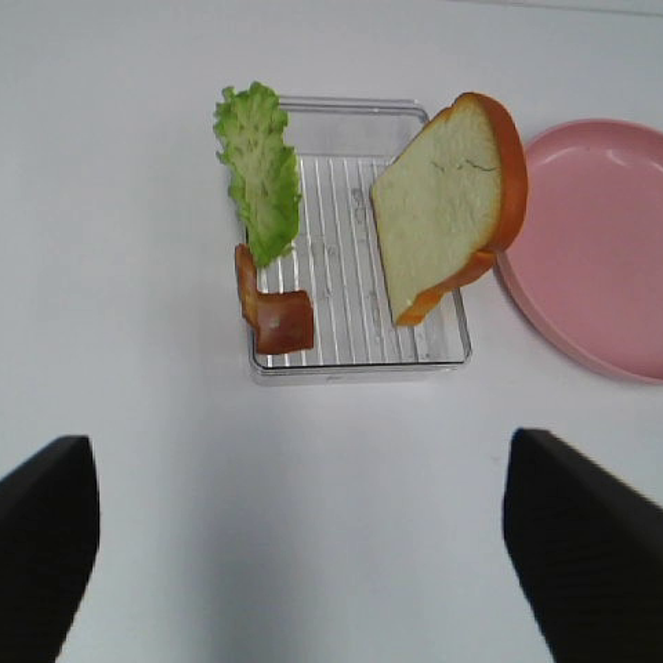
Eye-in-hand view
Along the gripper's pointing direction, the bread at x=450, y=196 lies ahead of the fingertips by 29 centimetres.
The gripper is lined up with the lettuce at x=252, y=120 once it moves 3 centimetres left and 3 centimetres up.
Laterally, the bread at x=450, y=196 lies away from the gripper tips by 9 centimetres right.
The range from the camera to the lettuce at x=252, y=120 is 43 centimetres.
